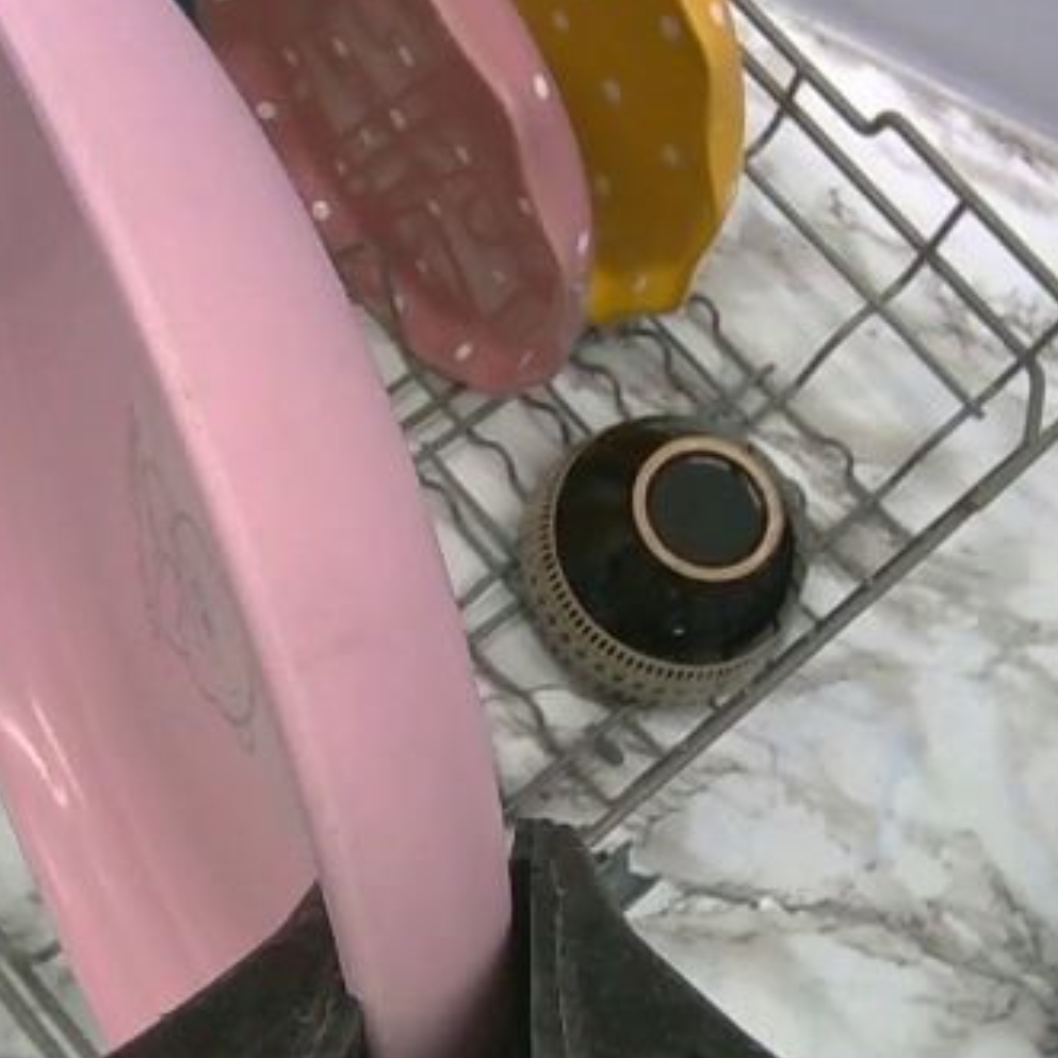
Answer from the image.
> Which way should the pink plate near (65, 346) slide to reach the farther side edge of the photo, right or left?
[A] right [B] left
A
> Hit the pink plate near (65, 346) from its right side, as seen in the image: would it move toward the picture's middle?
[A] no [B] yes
A
